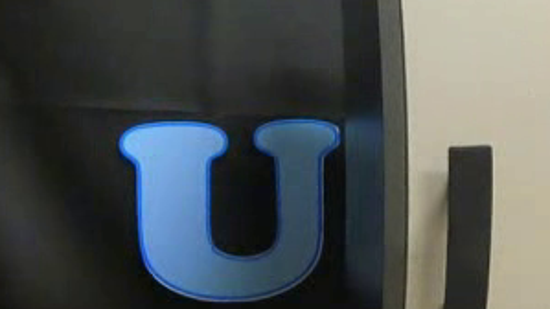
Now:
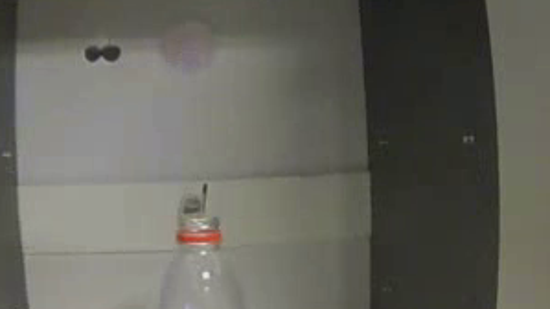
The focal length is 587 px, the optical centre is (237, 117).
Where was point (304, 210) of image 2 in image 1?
out of view
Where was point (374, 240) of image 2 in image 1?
out of view
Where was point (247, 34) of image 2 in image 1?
hidden
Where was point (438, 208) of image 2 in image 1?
out of view
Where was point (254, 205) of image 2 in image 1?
out of view
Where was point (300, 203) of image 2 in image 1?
out of view
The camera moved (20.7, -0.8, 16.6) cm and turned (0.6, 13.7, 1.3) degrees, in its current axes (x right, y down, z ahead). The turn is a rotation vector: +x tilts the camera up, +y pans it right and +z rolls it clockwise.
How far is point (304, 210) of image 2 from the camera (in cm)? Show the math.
Match in image 1: out of view, so can't triangulate
Depth ≈ 60.7 cm
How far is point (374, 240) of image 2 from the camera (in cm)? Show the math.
Match in image 1: out of view, so can't triangulate
Depth ≈ 60.4 cm
